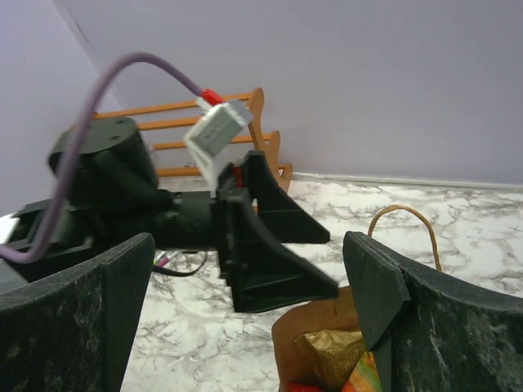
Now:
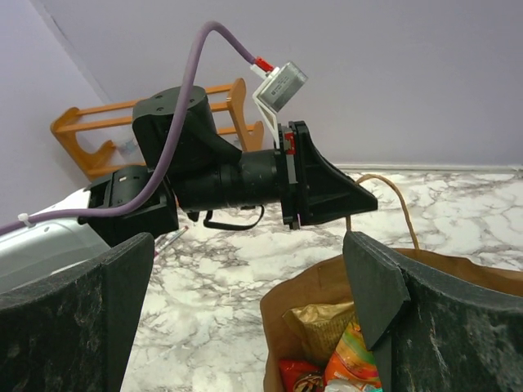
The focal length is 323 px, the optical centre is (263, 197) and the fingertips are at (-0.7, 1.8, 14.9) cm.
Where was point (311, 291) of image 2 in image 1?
[326, 317]
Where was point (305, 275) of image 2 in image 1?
[319, 301]
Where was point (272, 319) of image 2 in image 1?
[284, 343]
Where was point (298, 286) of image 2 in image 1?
[312, 311]
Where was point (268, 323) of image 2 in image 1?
[279, 347]
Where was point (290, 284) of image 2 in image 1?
[304, 309]
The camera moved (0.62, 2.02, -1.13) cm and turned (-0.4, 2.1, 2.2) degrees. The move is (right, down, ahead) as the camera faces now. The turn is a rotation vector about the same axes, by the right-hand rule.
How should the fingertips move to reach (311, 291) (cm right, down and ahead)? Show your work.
Match in image 1: (326, 317)
Lens distortion: small
With the camera's turn undone = (326, 317) rotated by (0.4, -2.1, -2.2) degrees = (318, 311)
Disparity in y = 311 - 291 = 20 px
Pixels from centre = 311 - 197 = 114 px
Depth = (focal length · move down - pixels from centre · move ahead) / disparity = (323 · 2.02 - 114 · (-1.13)) / 20 = (652.46 - (-128.82)) / 20 = 781.28 / 20 = 39.1 cm
Right of the camera ≈ 5.9 cm
Down from the camera ≈ 11.5 cm
Offset = (right, down, depth) - fingertips = (5.9, 11.5, 39.1) - (-0.7, 1.8, 14.9) = (6.6, 9.7, 24.2) cm
Between the fingers? no
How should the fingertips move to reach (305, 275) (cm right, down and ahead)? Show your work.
Match in image 1: (319, 301)
Lens distortion: small
With the camera's turn undone = (319, 301) rotated by (0.4, -2.1, -2.2) degrees = (311, 296)
Disparity in y = 296 - 275 = 21 px
Pixels from centre = 296 - 197 = 99 px
Depth = (focal length · move down - pixels from centre · move ahead) / disparity = (323 · 2.02 - 99 · (-1.13)) / 21 = (652.46 - (-111.87)) / 21 = 764.33 / 21 = 36.4 cm
Right of the camera = (x - centre x) · depth / focal length = (305 - 263) · 36.4 / 323 = 4.7 cm
Down from the camera = (y - centre y) · depth / focal length = (275 - 197) · 36.4 / 323 = 8.8 cm
Offset = (right, down, depth) - fingertips = (4.7, 8.8, 36.4) - (-0.7, 1.8, 14.9) = (5.4, 7.0, 21.5) cm
Between the fingers? no
